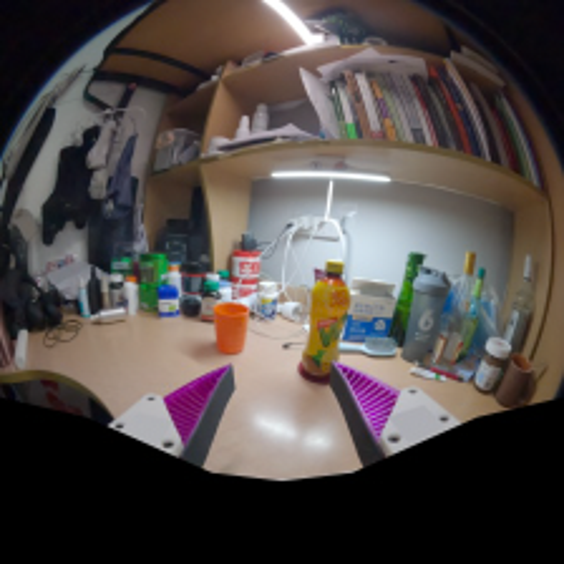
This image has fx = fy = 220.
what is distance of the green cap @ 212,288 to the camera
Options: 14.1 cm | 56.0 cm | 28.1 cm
56.0 cm
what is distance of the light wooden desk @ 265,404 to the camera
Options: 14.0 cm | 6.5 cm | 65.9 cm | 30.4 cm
30.4 cm
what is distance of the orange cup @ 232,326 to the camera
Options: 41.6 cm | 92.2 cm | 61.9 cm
41.6 cm
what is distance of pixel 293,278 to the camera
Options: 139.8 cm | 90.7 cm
90.7 cm
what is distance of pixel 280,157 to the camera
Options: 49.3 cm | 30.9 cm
49.3 cm
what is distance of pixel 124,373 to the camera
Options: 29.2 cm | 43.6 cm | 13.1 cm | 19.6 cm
29.2 cm
